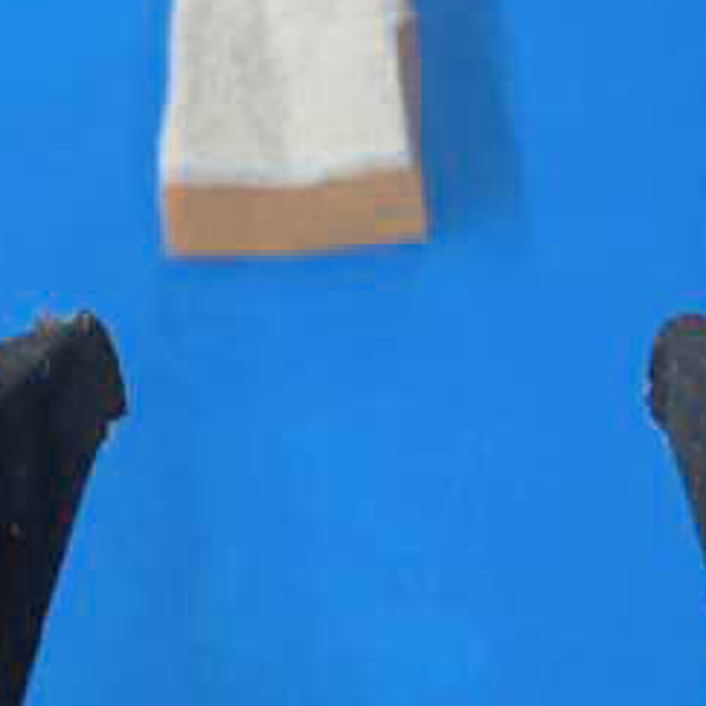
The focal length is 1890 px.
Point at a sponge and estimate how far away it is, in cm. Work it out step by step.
Position in the image: (291, 88)
Opposite edges: (169, 55), (410, 44)
Apparent size = sqrt((410 - 169)**2 + (55 - 44)**2) = 241 px
Real size ~ 5.5 cm
Distance from the camera = focal length * real size / apparent size = 1890 * 5.5 / 241 = 43.1 cm
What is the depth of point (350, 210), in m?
0.42
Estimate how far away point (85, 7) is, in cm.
46.9
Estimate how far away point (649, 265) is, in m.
0.42
